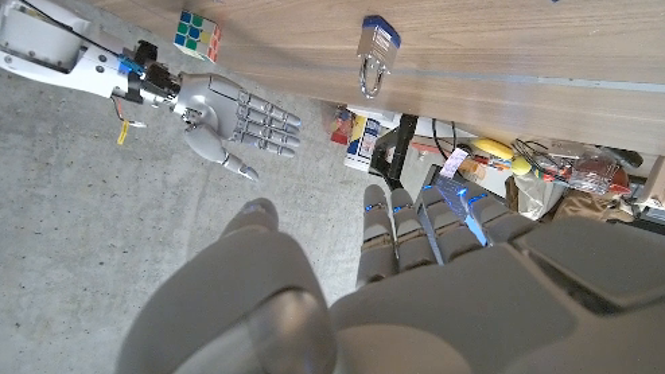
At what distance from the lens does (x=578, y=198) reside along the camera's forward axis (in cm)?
105.7

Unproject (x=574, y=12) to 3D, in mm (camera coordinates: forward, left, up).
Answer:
(214, -186, 123)

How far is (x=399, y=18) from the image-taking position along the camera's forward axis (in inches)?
12.36

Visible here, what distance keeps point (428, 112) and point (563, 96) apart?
0.311 metres

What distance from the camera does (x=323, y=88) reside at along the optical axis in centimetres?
78.6

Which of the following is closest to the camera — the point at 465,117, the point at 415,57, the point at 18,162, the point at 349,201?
the point at 415,57

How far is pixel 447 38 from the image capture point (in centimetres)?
31.9

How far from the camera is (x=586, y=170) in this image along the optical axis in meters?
0.655

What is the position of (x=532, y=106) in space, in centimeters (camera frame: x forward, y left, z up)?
(41.9, -29.8, 10.9)

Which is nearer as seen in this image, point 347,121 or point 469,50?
point 469,50

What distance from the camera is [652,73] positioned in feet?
0.814

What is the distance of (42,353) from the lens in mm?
859

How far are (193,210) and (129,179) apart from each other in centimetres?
20.3

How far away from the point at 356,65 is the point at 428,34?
0.200 m

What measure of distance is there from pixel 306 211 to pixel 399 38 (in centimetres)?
110.3

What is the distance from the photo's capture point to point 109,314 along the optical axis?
946 millimetres

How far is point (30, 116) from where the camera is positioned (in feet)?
2.425

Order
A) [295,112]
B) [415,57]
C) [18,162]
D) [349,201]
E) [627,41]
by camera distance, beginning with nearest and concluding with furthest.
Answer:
1. [627,41]
2. [415,57]
3. [18,162]
4. [295,112]
5. [349,201]

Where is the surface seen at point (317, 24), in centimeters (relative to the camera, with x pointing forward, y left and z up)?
(40.7, 1.8, 20.0)

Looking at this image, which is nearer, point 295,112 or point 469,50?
point 469,50

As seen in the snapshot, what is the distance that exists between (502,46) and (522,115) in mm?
221

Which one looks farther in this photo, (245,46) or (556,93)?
(245,46)

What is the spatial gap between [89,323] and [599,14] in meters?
1.230
